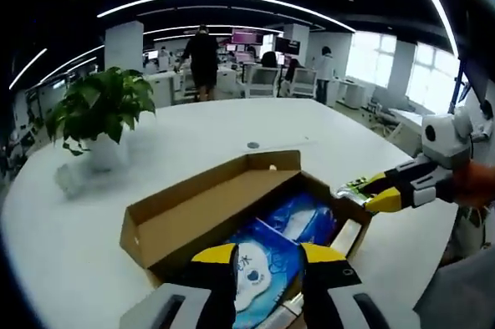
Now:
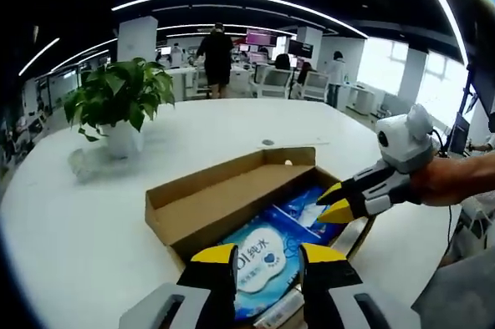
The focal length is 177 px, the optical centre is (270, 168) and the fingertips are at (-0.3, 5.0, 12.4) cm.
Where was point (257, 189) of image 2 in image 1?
[240, 198]
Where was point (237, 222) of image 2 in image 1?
[218, 238]
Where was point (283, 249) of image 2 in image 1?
[267, 265]
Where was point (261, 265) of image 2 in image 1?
[244, 283]
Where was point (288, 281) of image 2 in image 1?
[274, 299]
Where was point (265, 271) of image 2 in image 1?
[249, 290]
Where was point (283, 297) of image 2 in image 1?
[271, 315]
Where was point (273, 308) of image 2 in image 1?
[261, 326]
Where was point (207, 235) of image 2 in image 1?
[186, 254]
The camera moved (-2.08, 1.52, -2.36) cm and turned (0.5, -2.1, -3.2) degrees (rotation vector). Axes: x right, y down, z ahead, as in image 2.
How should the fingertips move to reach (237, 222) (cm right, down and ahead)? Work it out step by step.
In image 1: (218, 238)
Lens distortion: too large to triangulate
Depth ≈ 24.1 cm
Right of the camera ≈ -4.6 cm
Down from the camera ≈ 7.7 cm
From the fingertips = (right, down, depth) − fingertips = (-4.6, 7.7, 24.1) − (-0.3, 5.0, 12.4) = (-4.3, 2.7, 11.7) cm
Would closing now pinch that exact spot? no
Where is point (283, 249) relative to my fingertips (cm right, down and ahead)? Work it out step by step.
In image 1: (267, 265)
Lens distortion: too large to triangulate
Depth ≈ 23.5 cm
Right of the camera ≈ 1.9 cm
Down from the camera ≈ 11.6 cm
From the fingertips = (right, down, depth) − fingertips = (1.9, 11.6, 23.5) − (-0.3, 5.0, 12.4) = (2.2, 6.6, 11.1) cm
Would closing now pinch that exact spot? no
